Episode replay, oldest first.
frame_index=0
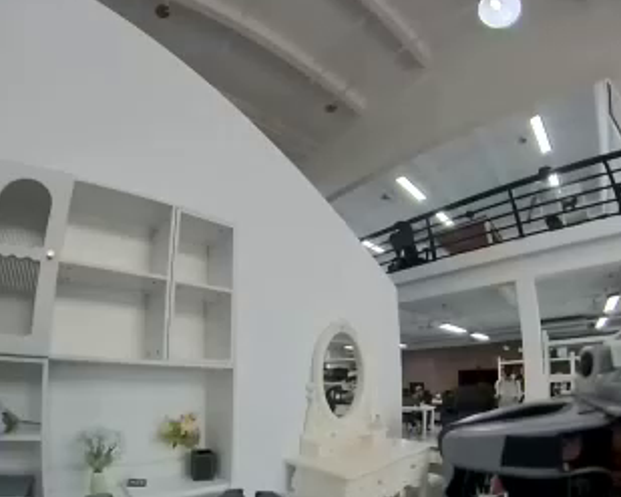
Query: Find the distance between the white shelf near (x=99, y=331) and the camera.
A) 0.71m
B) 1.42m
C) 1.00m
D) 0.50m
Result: C
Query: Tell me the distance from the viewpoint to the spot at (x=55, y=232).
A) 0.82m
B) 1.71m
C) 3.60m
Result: A
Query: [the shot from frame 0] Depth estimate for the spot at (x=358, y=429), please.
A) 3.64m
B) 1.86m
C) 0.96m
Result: B
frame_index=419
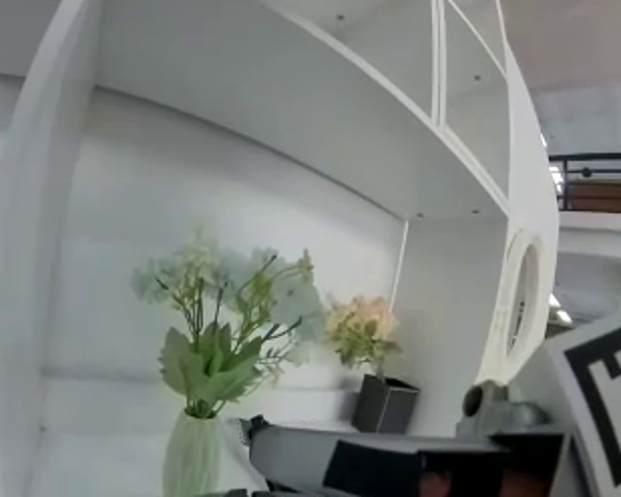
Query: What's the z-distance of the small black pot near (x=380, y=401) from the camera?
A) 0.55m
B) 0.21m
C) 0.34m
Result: A
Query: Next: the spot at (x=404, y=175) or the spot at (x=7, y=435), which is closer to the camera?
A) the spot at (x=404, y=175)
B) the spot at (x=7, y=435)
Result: B
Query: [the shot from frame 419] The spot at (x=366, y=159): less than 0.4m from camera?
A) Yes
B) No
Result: B
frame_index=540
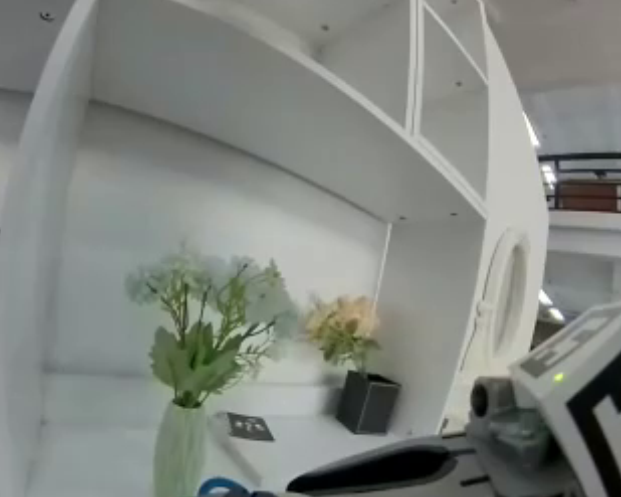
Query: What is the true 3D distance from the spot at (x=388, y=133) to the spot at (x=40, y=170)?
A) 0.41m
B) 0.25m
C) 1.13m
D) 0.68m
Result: A
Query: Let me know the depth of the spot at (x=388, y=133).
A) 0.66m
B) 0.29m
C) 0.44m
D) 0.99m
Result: C
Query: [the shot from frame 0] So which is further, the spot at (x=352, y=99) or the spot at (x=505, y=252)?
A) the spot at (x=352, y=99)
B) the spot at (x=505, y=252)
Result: A
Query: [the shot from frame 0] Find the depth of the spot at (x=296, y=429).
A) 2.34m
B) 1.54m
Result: B
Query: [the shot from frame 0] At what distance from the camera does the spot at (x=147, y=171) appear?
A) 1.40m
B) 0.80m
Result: A
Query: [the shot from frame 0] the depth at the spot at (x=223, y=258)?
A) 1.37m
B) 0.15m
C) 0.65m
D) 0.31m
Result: A
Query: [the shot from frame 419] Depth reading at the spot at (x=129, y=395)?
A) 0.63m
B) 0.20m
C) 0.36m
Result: C
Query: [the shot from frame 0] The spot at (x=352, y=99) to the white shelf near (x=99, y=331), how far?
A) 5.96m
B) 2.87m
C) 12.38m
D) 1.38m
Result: A
